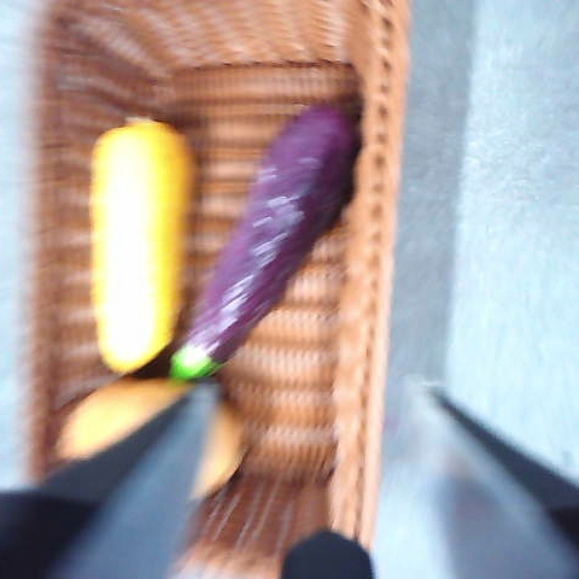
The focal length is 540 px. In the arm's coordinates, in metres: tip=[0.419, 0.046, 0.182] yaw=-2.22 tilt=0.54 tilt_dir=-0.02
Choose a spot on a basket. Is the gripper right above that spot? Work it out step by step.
Basket: at (370, 241)
Spot straight below the gripper: (422, 355)
Error right in the picture: about -0.012 m
Error up in the picture: about 0.052 m
Picture right, in the arm's axes = (cos(yaw), sin(yaw)) = (cos(-2.22), sin(-2.22)) = (-0.605, -0.797)
Picture up, in the arm's axes = (-sin(yaw), cos(yaw)) = (0.797, -0.605)
Move = error right * picture right + error up * picture up = -0.012 * (-0.605, -0.797) + 0.052 * (0.797, -0.605) = (0.049, -0.022) m
Target = tip + move = (0.419, 0.046) + (0.049, -0.022) = (0.468, 0.024) m
Distance to move = sqrt(0.049^2 + (-0.022)^2) = 0.054 m
Lined up (within 0.02 m)? 0.054 >= 0.02, so no
